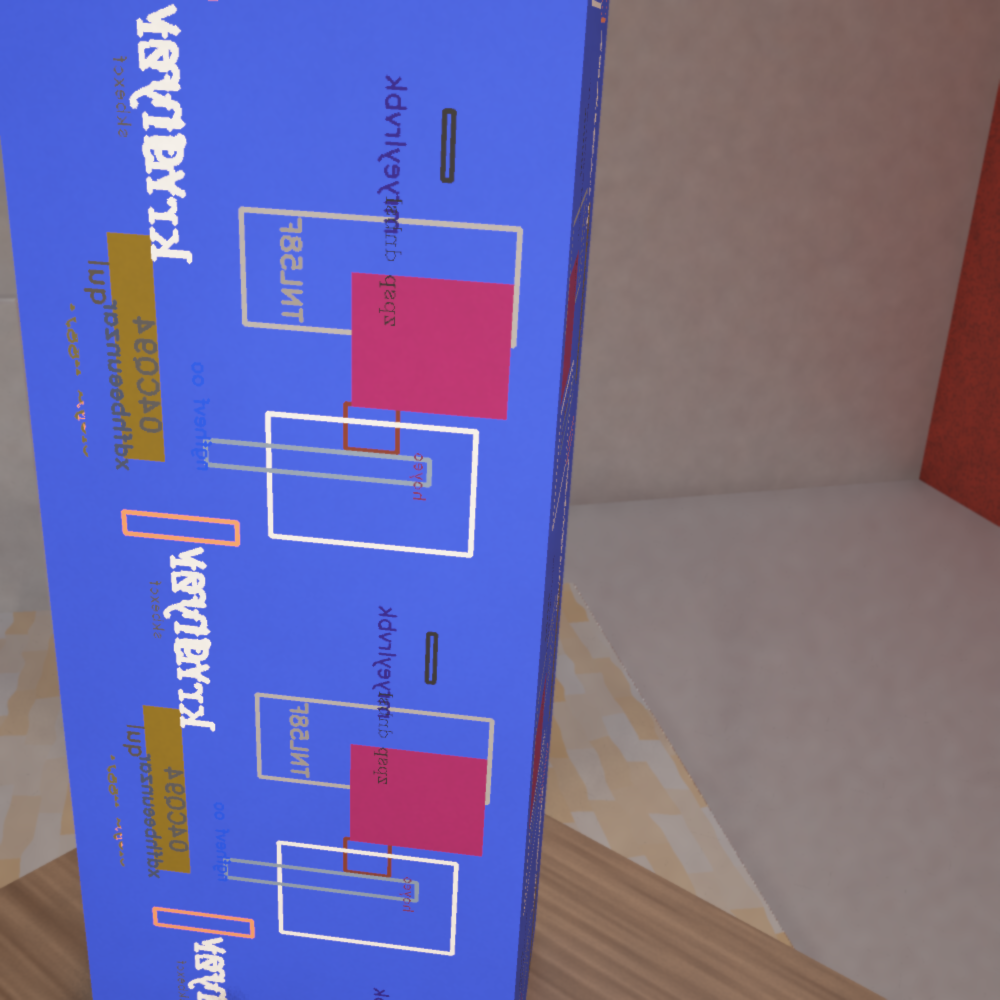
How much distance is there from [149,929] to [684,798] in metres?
0.917

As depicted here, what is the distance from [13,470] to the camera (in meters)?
2.419

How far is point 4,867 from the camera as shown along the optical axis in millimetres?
925

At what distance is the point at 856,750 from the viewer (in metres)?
2.261

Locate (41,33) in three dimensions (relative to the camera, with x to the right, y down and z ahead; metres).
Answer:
(-0.054, -0.055, 0.137)

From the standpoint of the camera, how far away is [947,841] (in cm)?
201.8

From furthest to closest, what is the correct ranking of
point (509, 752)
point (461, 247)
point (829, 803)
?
1. point (829, 803)
2. point (509, 752)
3. point (461, 247)

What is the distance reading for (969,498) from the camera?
3.460 meters

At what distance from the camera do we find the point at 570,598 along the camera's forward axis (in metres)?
1.407

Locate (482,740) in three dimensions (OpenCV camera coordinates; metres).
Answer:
(-0.002, 0.034, 0.166)

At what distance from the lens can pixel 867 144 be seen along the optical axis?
10.431ft

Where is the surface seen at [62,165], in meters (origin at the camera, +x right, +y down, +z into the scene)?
(-0.053, -0.041, 0.142)

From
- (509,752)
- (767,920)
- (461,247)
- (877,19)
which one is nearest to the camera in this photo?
(461,247)

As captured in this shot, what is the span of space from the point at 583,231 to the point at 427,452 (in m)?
0.047

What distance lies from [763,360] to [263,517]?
3304 mm

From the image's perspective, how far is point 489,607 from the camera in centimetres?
15.8

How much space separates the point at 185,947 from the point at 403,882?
0.040 metres

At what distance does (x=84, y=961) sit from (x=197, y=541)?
14.0cm

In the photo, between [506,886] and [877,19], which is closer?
[506,886]

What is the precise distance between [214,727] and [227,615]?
0.019 m

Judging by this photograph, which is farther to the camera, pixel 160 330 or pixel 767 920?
pixel 767 920

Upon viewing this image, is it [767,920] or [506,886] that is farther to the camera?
[767,920]

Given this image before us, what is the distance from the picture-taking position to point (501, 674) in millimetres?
162
